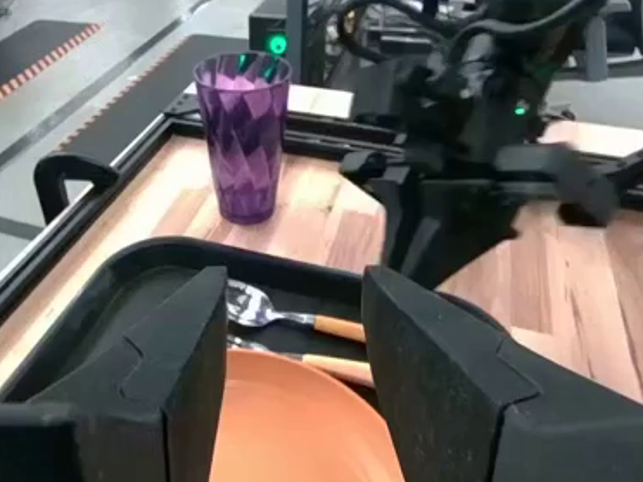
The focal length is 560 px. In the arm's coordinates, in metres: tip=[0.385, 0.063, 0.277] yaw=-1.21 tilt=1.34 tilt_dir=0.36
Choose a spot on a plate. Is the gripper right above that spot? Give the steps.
Plate: at (303, 451)
Where the gripper would land: below the picture
Error right in the picture ~ 0.016 m
Error up in the picture ~ 0.138 m
Picture right, in the arm's axes = (cos(yaw), sin(yaw)) = (cos(-1.21), sin(-1.21)) = (0.353, -0.936)
Picture up, in the arm's axes = (-sin(yaw), cos(yaw)) = (0.936, 0.353)
Move = error right * picture right + error up * picture up = 0.016 * (0.353, -0.936) + 0.138 * (0.936, 0.353) = (0.135, 0.034) m
New position = tip + move = (0.385, 0.063) + (0.135, 0.034) = (0.520, 0.097) m
Distance to move = sqrt(0.135**2 + 0.034**2) = 0.139 m
Lined up (within 0.02 m)? 0.139 >= 0.02, so no
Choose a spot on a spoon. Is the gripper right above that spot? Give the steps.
Spoon: at (253, 313)
Where the gripper would land: below the picture
Error right in the picture ~ -0.017 m
Error up in the picture ~ 0.259 m
Picture right, in the arm's axes = (cos(yaw), sin(yaw)) = (cos(-1.21), sin(-1.21)) = (0.353, -0.936)
Picture up, in the arm's axes = (-sin(yaw), cos(yaw)) = (0.936, 0.353)
Move = error right * picture right + error up * picture up = -0.017 * (0.353, -0.936) + 0.259 * (0.936, 0.353) = (0.236, 0.107) m
New position = tip + move = (0.385, 0.063) + (0.236, 0.107) = (0.621, 0.170) m
Distance to move = sqrt(0.236**2 + 0.107**2) = 0.259 m
Lined up (within 0.02 m)? 0.259 >= 0.02, so no
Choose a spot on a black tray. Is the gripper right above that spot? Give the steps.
Black tray: at (146, 272)
Where the gripper would land: below the picture
Error right in the picture ~ -0.117 m
Error up in the picture ~ 0.321 m
Picture right, in the arm's axes = (cos(yaw), sin(yaw)) = (cos(-1.21), sin(-1.21)) = (0.353, -0.936)
Picture up, in the arm's axes = (-sin(yaw), cos(yaw)) = (0.936, 0.353)
Move = error right * picture right + error up * picture up = -0.117 * (0.353, -0.936) + 0.321 * (0.936, 0.353) = (0.259, 0.223) m
New position = tip + move = (0.385, 0.063) + (0.259, 0.223) = (0.644, 0.286) m
Distance to move = sqrt(0.259**2 + 0.223**2) = 0.342 m
Lined up (within 0.02 m)? 0.342 >= 0.02, so no
